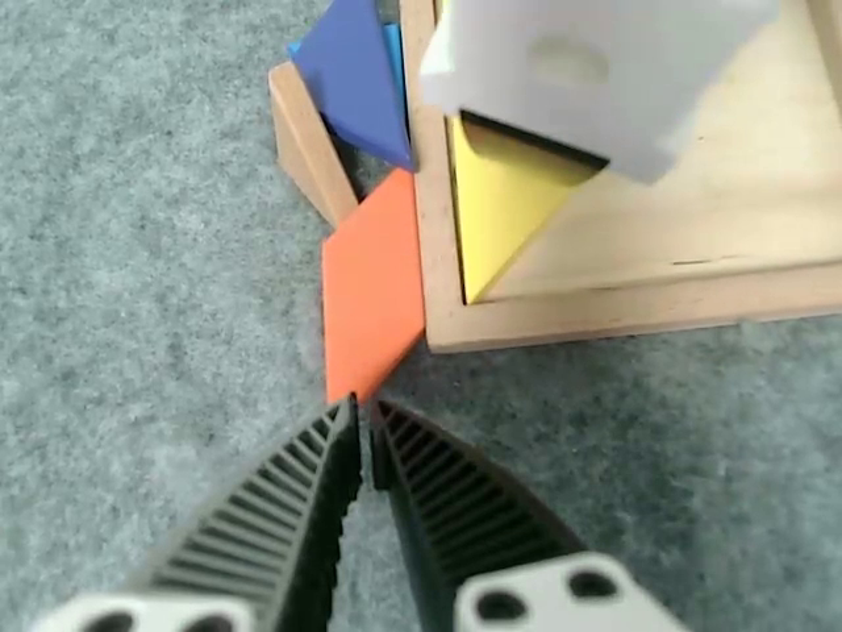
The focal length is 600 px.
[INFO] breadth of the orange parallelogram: 2.3 centimetres
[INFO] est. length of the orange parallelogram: 4.7 centimetres
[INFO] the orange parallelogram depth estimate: 13.9 centimetres
